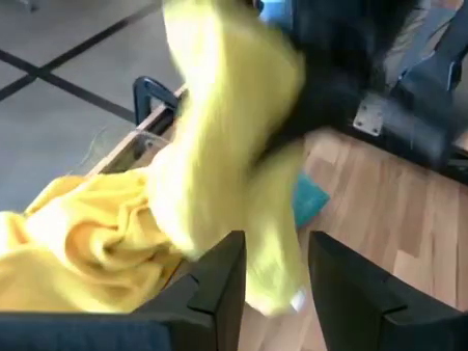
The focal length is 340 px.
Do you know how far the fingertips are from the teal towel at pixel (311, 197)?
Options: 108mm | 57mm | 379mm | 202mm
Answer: 379mm
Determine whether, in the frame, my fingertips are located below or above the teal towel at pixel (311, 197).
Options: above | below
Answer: below
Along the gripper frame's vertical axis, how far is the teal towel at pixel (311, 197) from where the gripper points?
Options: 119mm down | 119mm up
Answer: 119mm down
